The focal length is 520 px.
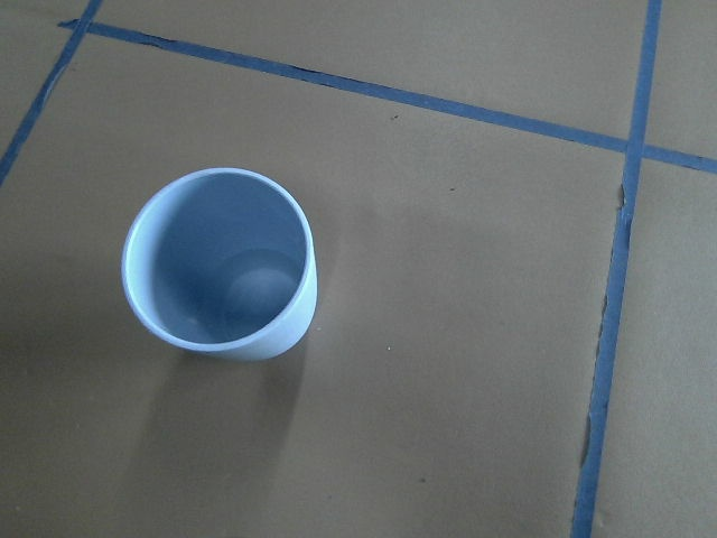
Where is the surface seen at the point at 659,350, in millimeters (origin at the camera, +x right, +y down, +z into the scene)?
(174, 48, 301)

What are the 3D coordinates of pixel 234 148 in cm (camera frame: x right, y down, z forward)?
(-8.4, -8.0, 34.7)

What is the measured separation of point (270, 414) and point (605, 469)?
7.38 inches

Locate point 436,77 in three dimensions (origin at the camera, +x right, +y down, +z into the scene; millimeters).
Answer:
(53, -132, 361)

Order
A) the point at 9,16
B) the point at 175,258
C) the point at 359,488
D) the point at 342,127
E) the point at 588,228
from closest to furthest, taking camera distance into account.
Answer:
the point at 175,258 < the point at 359,488 < the point at 588,228 < the point at 342,127 < the point at 9,16

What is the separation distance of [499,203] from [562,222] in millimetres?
41

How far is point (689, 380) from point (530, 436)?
99 millimetres

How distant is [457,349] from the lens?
0.304 m

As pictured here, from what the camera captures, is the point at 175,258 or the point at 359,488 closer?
the point at 175,258

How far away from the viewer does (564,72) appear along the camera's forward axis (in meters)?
0.360

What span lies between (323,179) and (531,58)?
0.172 metres

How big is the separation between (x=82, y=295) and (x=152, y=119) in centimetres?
12.8

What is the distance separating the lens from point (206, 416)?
11.62 inches

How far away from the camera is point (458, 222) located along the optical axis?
1.075 feet

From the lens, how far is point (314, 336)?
308 millimetres

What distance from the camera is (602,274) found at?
316 millimetres

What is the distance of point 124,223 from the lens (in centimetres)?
33.2

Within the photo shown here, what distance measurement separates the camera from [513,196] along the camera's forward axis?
33.2 centimetres

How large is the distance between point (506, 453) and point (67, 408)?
251 mm

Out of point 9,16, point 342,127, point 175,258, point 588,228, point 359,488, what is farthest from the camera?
point 9,16

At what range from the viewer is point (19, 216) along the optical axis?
335 mm

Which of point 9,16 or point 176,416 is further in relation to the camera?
point 9,16

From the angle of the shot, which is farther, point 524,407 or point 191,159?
point 191,159
